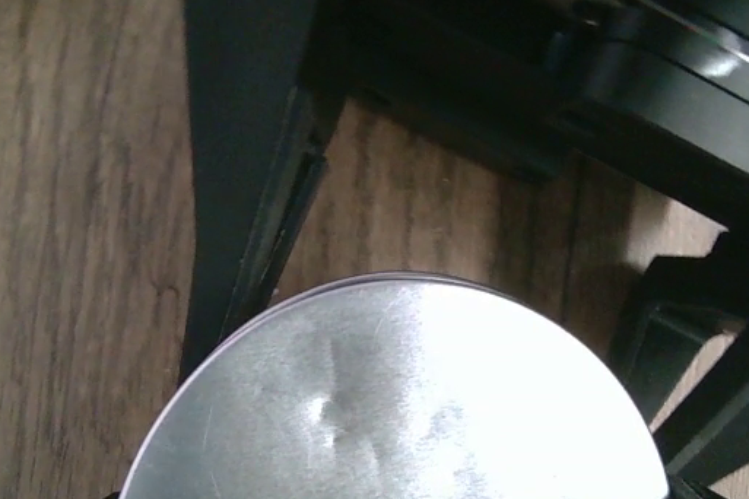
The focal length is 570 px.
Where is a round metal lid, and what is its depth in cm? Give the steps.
Pixel: (400, 470)
Edge pixels: (133, 466), (662, 466)
Span in pixels = 662 - 133 = 529 px
Actual span ≈ 7.4 cm
Depth = focal length · actual span / span in pixels = 570 · 7.4 / 529 = 8.0 cm
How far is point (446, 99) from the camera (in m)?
0.13
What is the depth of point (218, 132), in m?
0.09
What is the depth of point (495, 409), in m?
0.08
